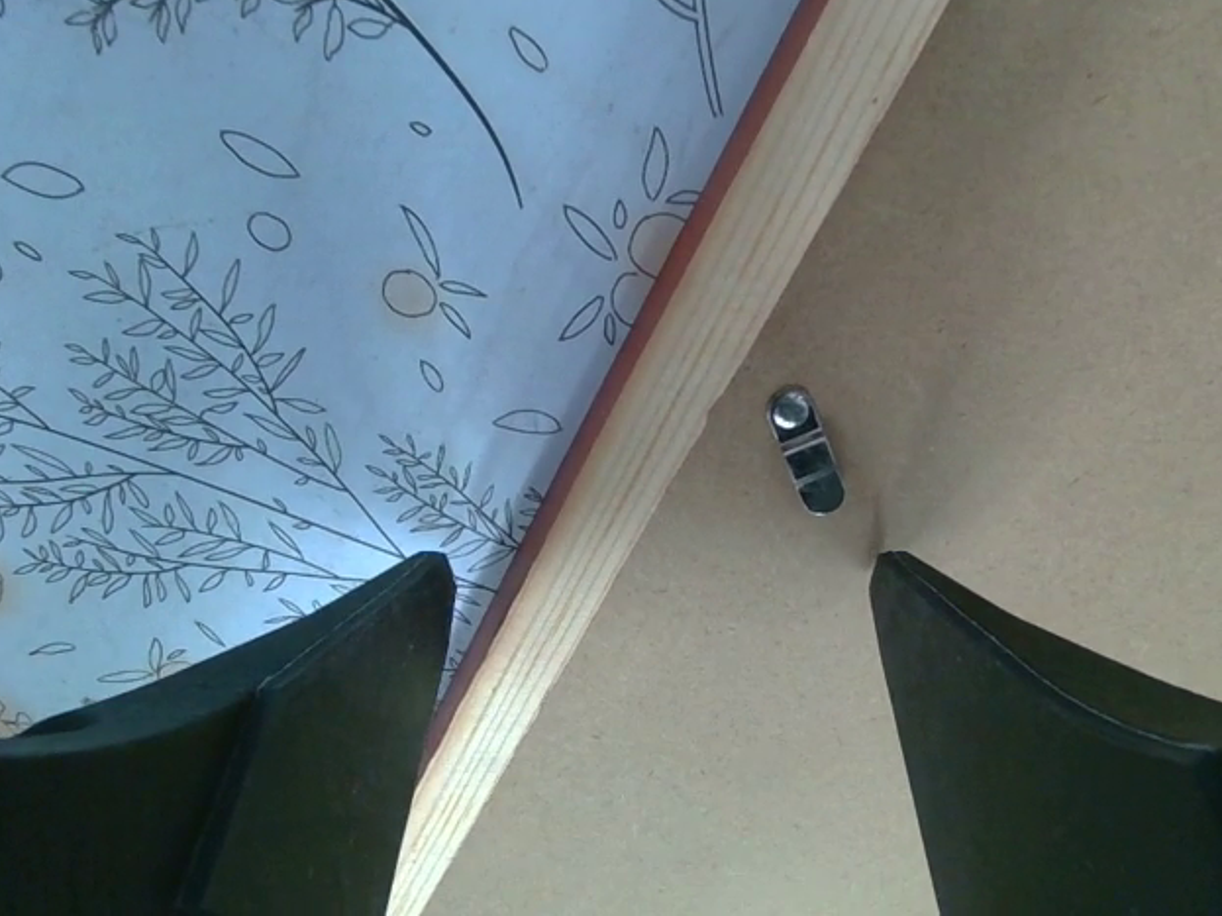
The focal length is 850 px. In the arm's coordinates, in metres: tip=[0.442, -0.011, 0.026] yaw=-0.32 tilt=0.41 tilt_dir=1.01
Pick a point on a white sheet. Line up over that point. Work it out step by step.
White sheet: at (267, 214)
Going straight down, the gripper lands at: (663, 537)
Gap right in the picture: about -0.060 m
Gap up in the picture: about 0.059 m
Picture right, in the arm's axes = (cos(yaw), sin(yaw)) = (cos(-0.32), sin(-0.32)) = (0.949, -0.315)
Picture up, in the arm's axes = (-sin(yaw), cos(yaw)) = (0.315, 0.949)
Move = gap right * picture right + gap up * picture up = -0.060 * (0.949, -0.315) + 0.059 * (0.315, 0.949) = (-0.038, 0.075) m
Goal = tip + move = (0.442, -0.011) + (-0.038, 0.075) = (0.404, 0.064) m
Distance to move = sqrt((-0.038)^2 + 0.075^2) = 0.084 m
Lined up to begin with (within 0.02 m)? 0.084 >= 0.02, so no
